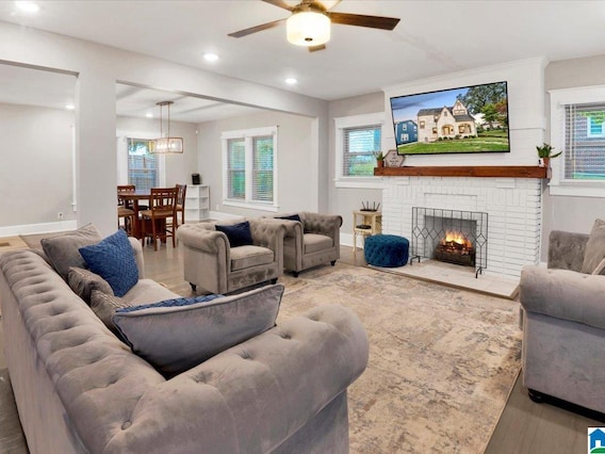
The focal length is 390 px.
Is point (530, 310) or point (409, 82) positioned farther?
point (409, 82)

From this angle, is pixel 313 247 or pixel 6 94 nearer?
pixel 313 247

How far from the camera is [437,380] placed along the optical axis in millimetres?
2387

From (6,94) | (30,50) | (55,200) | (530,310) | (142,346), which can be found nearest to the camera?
(142,346)

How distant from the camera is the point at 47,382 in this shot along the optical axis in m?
1.12

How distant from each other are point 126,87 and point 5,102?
3.16 m

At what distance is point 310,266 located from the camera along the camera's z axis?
5003 mm

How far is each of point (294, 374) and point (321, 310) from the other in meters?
0.36

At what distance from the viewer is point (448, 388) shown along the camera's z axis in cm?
230

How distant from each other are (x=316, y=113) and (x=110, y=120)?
11.8 feet

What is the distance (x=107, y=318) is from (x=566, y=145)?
514cm

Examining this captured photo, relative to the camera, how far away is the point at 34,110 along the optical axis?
26.2ft

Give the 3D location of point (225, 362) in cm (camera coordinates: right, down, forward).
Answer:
(-21, 36, 104)

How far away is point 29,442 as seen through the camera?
1.69 meters

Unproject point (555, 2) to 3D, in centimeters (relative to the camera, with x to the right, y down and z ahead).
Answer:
(205, -181, 305)

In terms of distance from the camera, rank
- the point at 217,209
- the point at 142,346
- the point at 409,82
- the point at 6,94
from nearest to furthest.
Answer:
1. the point at 142,346
2. the point at 409,82
3. the point at 6,94
4. the point at 217,209

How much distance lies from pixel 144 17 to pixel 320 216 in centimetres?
306

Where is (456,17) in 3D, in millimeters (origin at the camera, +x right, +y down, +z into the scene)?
(1370, -1859, 3381)

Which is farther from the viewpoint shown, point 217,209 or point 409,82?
point 217,209

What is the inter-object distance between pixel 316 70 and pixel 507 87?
2395mm

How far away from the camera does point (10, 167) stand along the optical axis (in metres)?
7.79

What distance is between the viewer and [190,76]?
194 inches

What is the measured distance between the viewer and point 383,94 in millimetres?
6181
